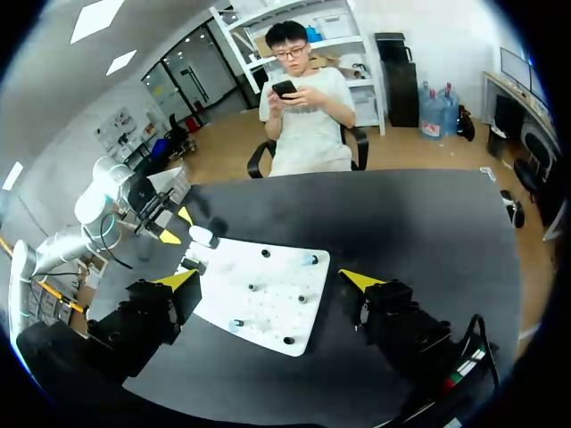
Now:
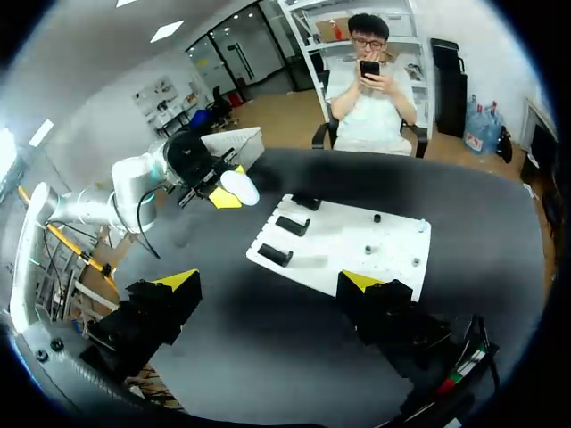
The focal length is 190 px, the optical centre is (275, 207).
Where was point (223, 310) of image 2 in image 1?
hidden
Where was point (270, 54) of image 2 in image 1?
[222, 75]
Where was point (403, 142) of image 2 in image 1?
[342, 148]
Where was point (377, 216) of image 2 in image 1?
[266, 251]
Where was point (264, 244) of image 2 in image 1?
hidden
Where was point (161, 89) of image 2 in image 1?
[121, 122]
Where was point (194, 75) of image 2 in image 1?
[150, 104]
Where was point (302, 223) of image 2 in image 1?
[206, 262]
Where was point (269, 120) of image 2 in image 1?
[224, 143]
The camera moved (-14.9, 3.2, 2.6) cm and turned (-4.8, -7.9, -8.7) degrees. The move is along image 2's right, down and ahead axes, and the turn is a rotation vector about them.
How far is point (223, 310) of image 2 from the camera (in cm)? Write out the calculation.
Match in image 1: hidden, so can't triangulate
Depth by eye ≈ 28.4 cm
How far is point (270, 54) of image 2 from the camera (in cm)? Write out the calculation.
Match in image 1: (222, 75)
Lens distortion: too large to triangulate
Depth by eye ≈ 303.5 cm
